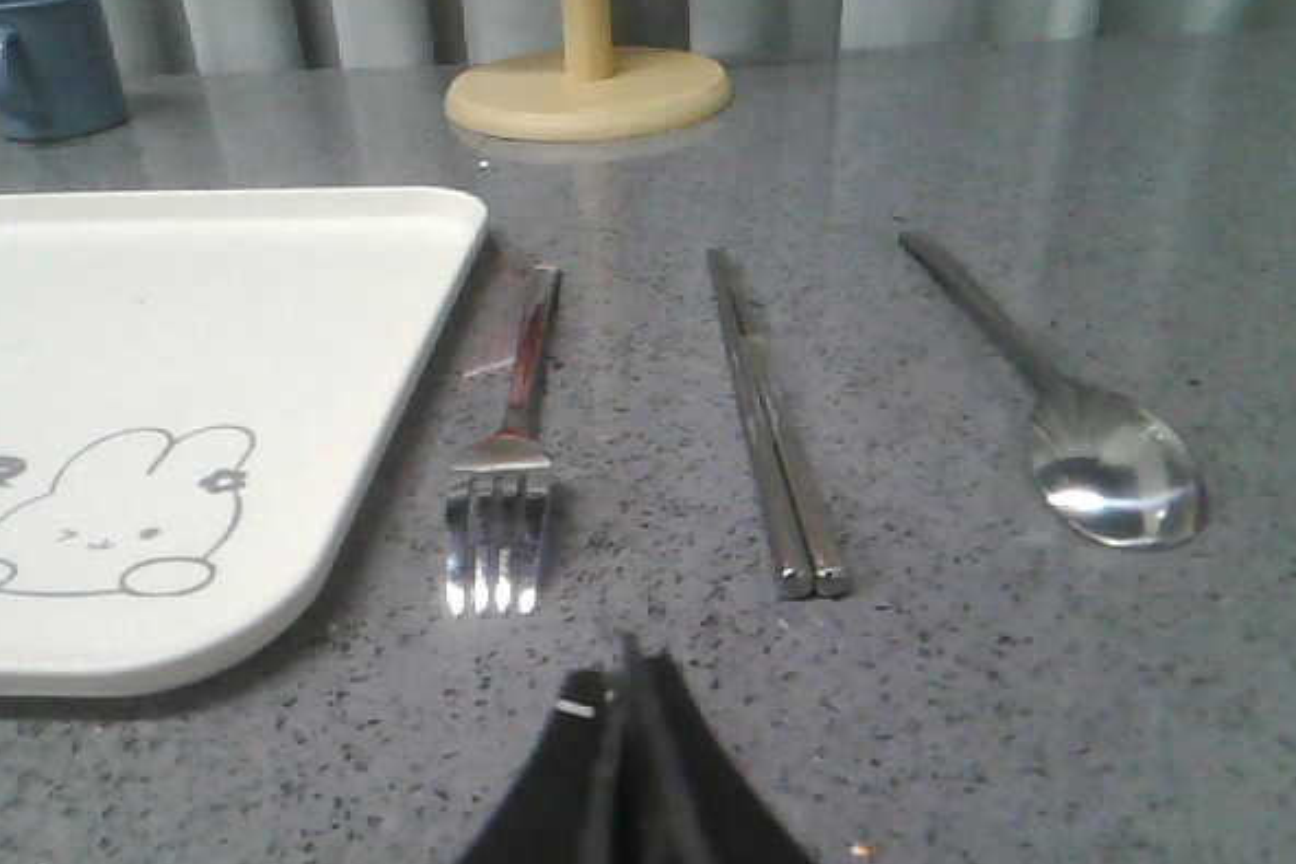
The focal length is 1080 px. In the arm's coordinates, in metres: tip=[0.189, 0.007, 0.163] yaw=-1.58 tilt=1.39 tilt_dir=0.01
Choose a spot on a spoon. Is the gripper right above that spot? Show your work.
Spoon: at (1073, 423)
Going straight down, the gripper lands: below the picture
Gap right in the picture ≈ 0.108 m
Gap up in the picture ≈ 0.153 m
Picture right, in the arm's axes = (cos(yaw), sin(yaw)) = (cos(-1.58), sin(-1.58)) = (-0.009, -1.000)
Picture up, in the arm's axes = (-sin(yaw), cos(yaw)) = (1.000, -0.009)
Move = gap right × picture right + gap up × picture up = 0.108 × (-0.009, -1.000) + 0.153 × (1.000, -0.009) = (0.152, -0.109) m
Goal = tip + move = (0.189, 0.007) + (0.152, -0.109) = (0.341, -0.102) m
Distance to move = √(0.152² + (-0.109)²) = 0.187 m
Lined up (within 0.02 m)? 0.187 ≥ 0.02, so no
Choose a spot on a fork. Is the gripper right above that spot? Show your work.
Fork: at (508, 469)
Going straight down, the gripper lands: below the picture
Gap right in the picture ≈ -0.030 m
Gap up in the picture ≈ 0.127 m
Picture right, in the arm's axes = (cos(yaw), sin(yaw)) = (cos(-1.58), sin(-1.58)) = (-0.009, -1.000)
Picture up, in the arm's axes = (-sin(yaw), cos(yaw)) = (1.000, -0.009)
Move = gap right × picture right + gap up × picture up = -0.030 × (-0.009, -1.000) + 0.127 × (1.000, -0.009) = (0.127, 0.029) m
Goal = tip + move = (0.189, 0.007) + (0.127, 0.029) = (0.316, 0.036) m
Distance to move = √(0.127² + 0.029²) = 0.130 m
Lined up (within 0.02 m)? 0.130 ≥ 0.02, so no
